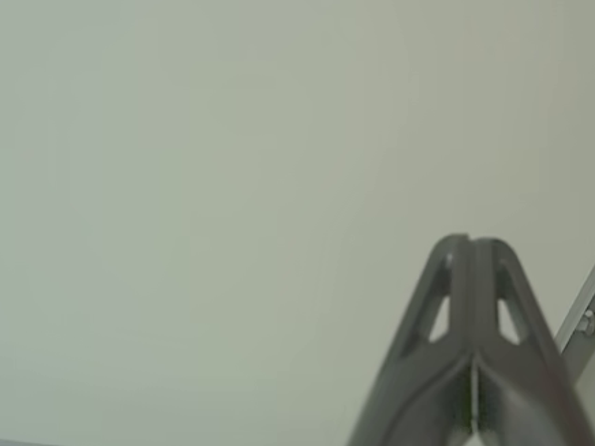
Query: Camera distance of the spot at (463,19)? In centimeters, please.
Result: That's 61.5 centimeters.
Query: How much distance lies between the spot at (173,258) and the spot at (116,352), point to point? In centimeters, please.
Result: About 15.0 centimeters, straight-line.
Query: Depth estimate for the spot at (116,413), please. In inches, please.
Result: Its depth is about 35.0 inches.
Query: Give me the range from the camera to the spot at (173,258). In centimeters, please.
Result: Its depth is about 76.9 centimeters.
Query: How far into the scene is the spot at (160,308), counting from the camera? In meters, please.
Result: The camera is 0.805 meters from the spot at (160,308).
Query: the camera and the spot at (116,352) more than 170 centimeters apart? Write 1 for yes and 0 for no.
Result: 0
